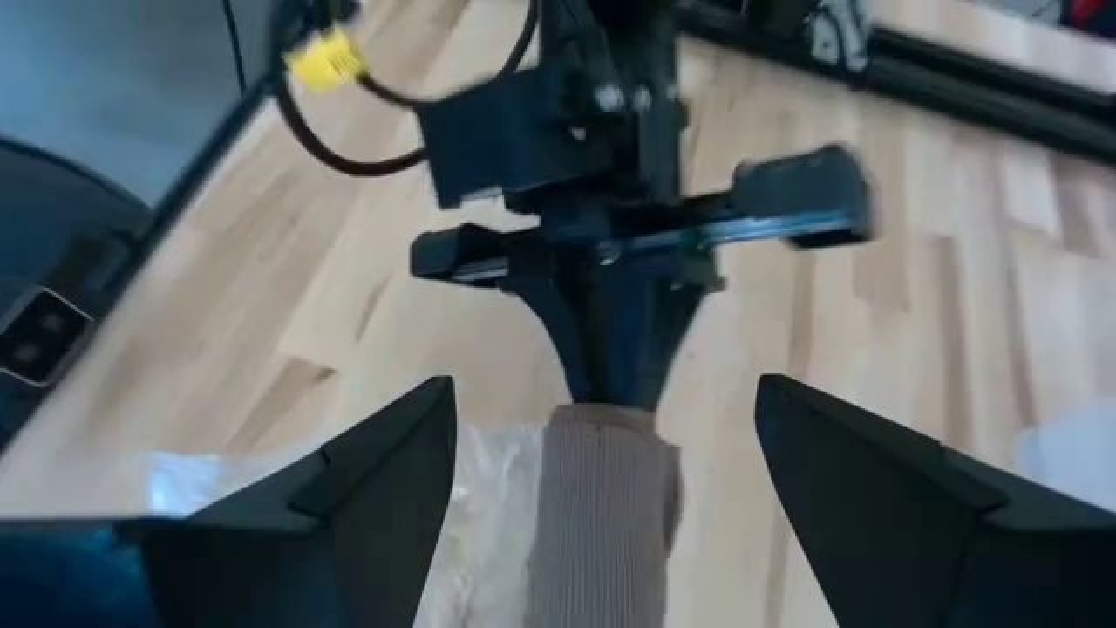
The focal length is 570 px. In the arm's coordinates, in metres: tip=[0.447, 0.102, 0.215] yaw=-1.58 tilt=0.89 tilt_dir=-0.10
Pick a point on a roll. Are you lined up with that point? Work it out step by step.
Roll: pixel (600, 506)
Spot straight below the gripper: (555, 504)
Error right in the image ≈ 0.015 m
Error up in the image ≈ -0.001 m
Image right, in the arm's axes = (cos(yaw), sin(yaw)) = (cos(-1.58), sin(-1.58)) = (-0.009, -1.000)
Image up, in the arm's axes = (-sin(yaw), cos(yaw)) = (1.000, -0.009)
Move = error right × image right + error up × image up = 0.015 × (-0.009, -1.000) + (-0.001) × (1.000, -0.009) = (-0.001, -0.015) m
New position = tip + move = (0.447, 0.102) + (-0.001, -0.015) = (0.446, 0.087) m
Length of the move = √((-0.001)² + (-0.015)²) = 0.015 m
Lined up (within 0.02 m)? 0.015 < 0.02, so yes
